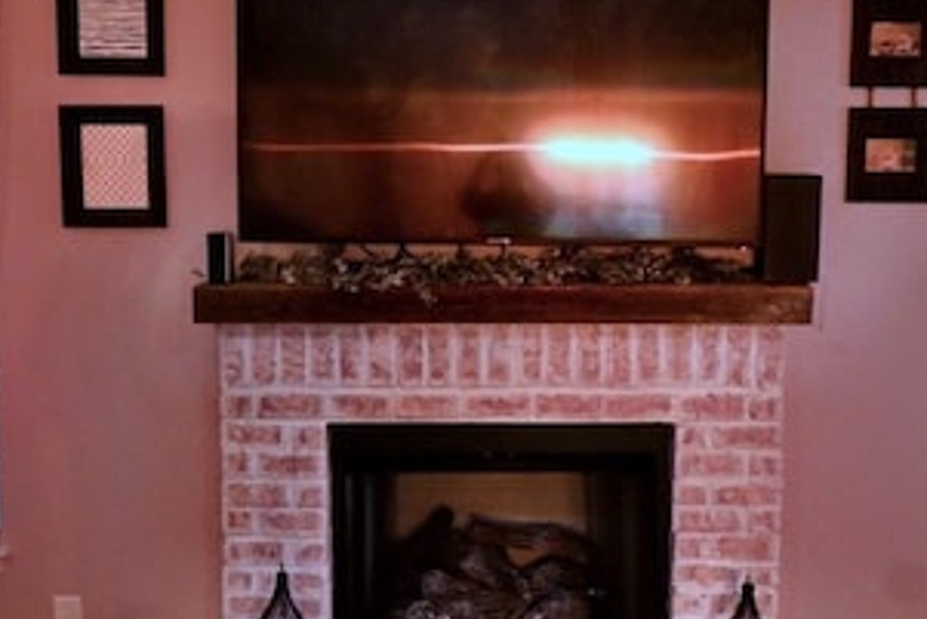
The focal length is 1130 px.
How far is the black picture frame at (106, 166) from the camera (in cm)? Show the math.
Edge pixels: (113, 105), (113, 228)
Real size ~ 32.5 cm
Apparent size = 228 - 105 = 123 px
Distance from the camera = focal length * real size / apparent size = 1130 * 32.5 / 123 = 298.6 cm
